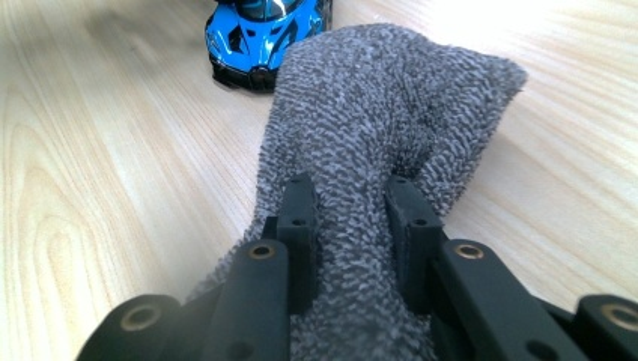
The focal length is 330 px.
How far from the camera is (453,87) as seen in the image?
10.0 centimetres

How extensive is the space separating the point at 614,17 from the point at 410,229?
20.3 cm

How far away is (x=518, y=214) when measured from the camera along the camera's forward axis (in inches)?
4.99

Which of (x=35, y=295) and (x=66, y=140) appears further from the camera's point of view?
(x=66, y=140)

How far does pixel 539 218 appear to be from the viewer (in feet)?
0.409

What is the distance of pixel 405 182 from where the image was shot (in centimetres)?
9.1

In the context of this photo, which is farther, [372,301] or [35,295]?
[35,295]

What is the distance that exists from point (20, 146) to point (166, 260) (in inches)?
5.06

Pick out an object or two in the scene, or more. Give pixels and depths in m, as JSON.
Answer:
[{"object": "grey cloth", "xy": [376, 113], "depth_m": 0.097}]

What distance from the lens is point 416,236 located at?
0.072 m

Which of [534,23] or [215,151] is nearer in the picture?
[215,151]

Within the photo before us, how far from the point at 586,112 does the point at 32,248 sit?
259 millimetres

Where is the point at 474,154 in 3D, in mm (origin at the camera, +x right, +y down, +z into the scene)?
(46, -8, 97)

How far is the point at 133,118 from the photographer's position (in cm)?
18.5

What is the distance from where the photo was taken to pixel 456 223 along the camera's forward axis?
0.420 feet

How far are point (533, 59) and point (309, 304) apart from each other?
0.175 meters

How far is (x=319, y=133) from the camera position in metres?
0.096

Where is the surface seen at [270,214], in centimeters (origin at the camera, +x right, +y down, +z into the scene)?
(-1.5, 1.1, 10.2)
